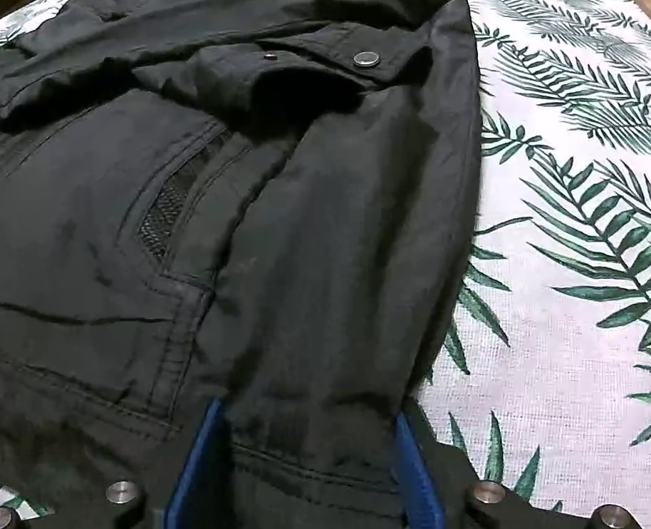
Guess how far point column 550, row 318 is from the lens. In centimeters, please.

14.0 centimeters

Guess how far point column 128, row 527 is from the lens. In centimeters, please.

6.4 centimeters

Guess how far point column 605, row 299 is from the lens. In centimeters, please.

14.5 centimeters

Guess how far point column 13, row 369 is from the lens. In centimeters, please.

12.0 centimeters

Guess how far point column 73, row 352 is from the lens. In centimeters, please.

12.5 centimeters

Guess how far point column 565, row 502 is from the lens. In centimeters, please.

9.9 centimeters

